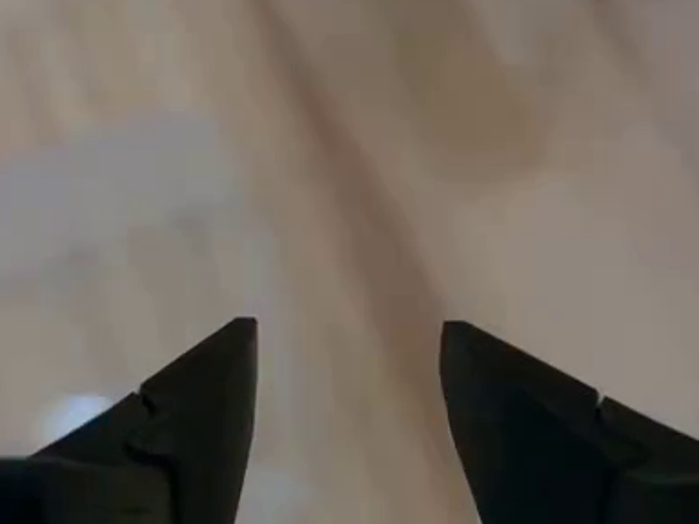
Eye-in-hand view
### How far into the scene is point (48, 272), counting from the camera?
0.258 m.

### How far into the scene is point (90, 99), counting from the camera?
0.271 m.

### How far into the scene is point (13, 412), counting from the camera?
0.248 m.

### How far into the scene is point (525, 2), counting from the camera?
0.264 m.

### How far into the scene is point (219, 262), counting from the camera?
0.253 m.

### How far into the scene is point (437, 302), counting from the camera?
0.244 m.

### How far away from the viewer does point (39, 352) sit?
0.252 m.

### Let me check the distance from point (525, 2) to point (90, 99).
0.205 m.

